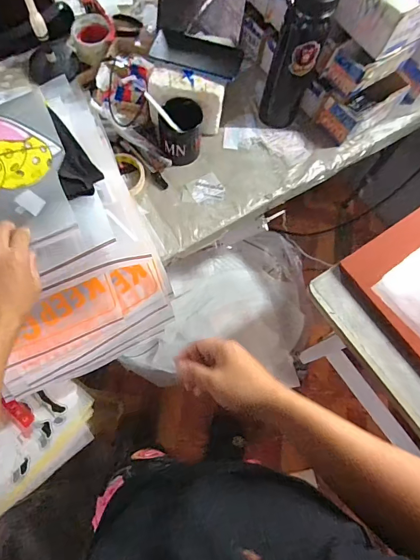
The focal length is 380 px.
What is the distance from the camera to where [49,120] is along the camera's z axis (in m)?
0.596

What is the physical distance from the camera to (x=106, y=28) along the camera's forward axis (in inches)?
33.65

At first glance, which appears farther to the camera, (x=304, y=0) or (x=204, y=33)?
(x=204, y=33)

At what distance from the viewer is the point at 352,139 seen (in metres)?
0.850

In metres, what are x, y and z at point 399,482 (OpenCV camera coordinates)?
(0.182, 0.196, 0.382)

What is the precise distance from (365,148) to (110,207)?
58.2 cm

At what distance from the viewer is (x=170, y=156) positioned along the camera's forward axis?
76.3 centimetres

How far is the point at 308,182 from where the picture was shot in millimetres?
813

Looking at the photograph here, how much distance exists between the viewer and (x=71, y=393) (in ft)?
2.968

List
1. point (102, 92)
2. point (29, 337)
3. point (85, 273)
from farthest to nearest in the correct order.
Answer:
1. point (102, 92)
2. point (29, 337)
3. point (85, 273)

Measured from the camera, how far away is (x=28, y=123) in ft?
1.933

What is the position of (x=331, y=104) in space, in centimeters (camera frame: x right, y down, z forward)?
(24.7, -36.0, 80.1)

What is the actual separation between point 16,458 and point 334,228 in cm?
142.9

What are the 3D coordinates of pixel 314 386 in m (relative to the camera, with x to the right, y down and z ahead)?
(0.361, 0.371, 1.354)

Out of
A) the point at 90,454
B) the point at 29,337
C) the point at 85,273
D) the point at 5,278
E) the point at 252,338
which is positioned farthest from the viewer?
the point at 90,454

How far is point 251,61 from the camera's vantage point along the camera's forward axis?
889 mm

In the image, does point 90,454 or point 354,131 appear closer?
point 354,131

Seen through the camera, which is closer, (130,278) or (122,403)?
(130,278)

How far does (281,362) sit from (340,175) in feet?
3.043

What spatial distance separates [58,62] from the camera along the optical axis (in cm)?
83.8

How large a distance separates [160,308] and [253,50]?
0.627m

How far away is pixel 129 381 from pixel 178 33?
115.3 cm

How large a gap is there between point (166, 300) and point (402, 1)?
68.3 centimetres
